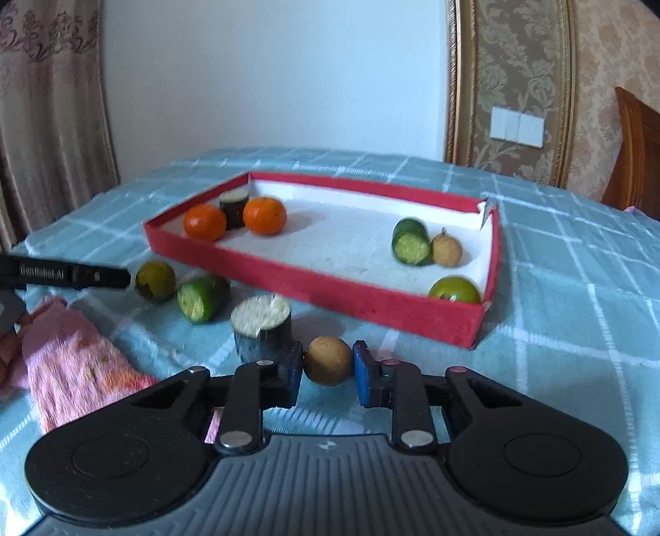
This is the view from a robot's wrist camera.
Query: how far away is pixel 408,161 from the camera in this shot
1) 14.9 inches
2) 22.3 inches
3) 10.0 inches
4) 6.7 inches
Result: 2
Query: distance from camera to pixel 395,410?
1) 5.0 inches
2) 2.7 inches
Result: 2
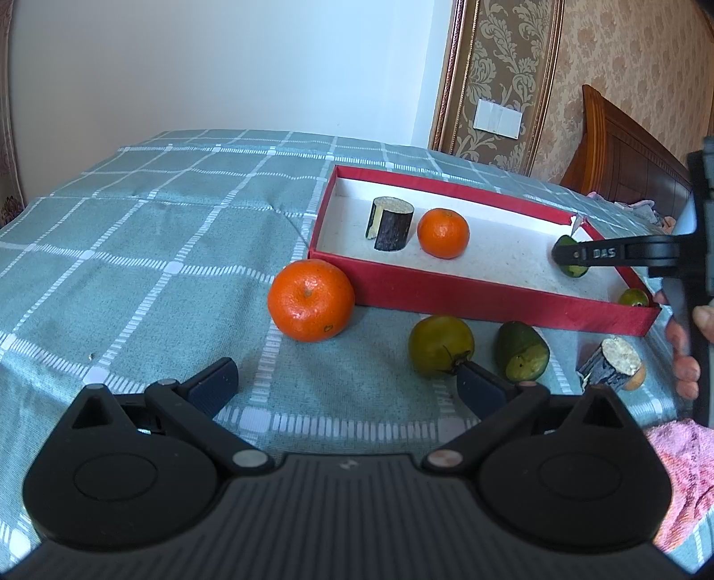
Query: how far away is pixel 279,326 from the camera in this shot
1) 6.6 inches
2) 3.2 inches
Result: 1
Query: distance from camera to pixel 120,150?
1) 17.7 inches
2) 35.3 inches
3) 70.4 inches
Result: 1
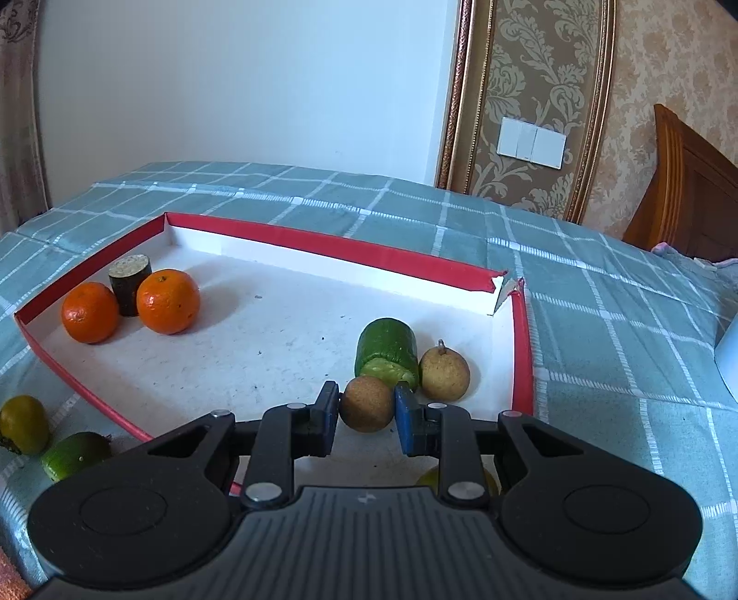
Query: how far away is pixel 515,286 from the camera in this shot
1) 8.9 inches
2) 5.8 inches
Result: 1
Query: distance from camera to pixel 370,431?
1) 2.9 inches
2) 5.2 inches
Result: 2
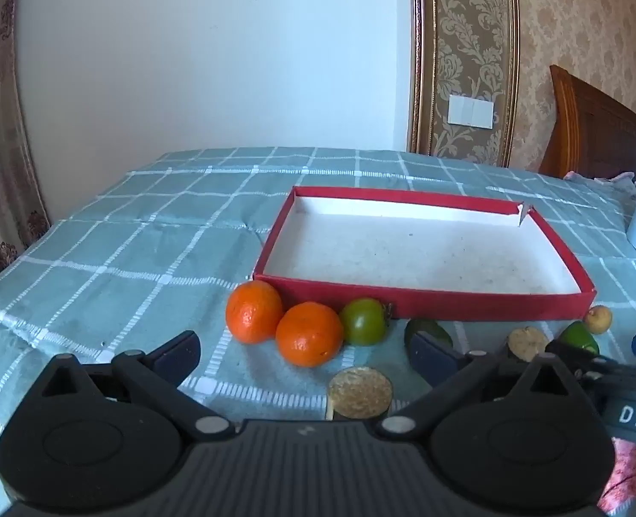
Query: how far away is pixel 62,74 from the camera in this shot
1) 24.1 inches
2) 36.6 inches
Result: 1
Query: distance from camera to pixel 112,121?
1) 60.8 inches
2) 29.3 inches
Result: 2
